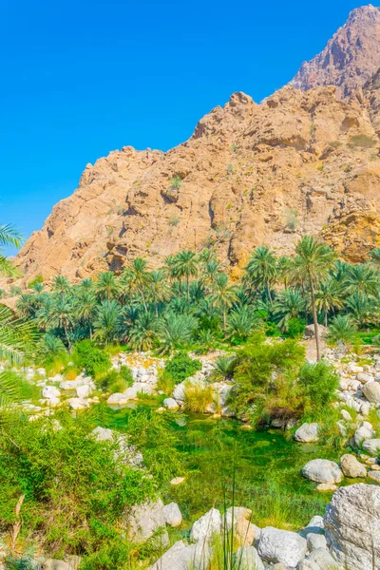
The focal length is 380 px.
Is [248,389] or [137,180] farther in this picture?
[137,180]

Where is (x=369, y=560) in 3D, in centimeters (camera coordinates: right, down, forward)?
(282, 435, 599)

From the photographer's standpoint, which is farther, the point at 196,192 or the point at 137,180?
the point at 137,180

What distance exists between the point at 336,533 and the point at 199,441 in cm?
931

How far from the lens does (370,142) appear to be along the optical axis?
57625mm

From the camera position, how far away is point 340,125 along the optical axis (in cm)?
6206

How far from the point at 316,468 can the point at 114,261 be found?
50331mm

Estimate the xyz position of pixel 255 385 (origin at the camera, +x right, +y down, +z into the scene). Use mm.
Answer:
(3087, 4755, 18031)

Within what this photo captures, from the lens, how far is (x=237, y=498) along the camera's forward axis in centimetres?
1047

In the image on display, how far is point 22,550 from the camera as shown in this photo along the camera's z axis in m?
6.61

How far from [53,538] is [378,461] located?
10411 mm

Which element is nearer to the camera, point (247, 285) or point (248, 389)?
point (248, 389)

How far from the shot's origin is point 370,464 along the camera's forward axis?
1245 centimetres

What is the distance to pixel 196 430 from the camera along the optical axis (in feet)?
54.9

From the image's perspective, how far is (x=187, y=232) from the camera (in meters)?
57.0

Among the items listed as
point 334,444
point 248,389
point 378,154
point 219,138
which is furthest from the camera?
point 219,138

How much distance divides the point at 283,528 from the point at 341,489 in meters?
2.57

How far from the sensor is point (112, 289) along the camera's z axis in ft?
126

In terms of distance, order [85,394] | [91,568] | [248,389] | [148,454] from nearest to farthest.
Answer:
1. [91,568]
2. [148,454]
3. [248,389]
4. [85,394]

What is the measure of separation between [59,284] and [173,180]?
2718 centimetres

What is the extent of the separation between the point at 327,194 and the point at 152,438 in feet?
167

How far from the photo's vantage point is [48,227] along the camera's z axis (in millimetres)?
79062

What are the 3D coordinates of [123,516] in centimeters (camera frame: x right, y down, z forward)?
(-128, 447, 735)
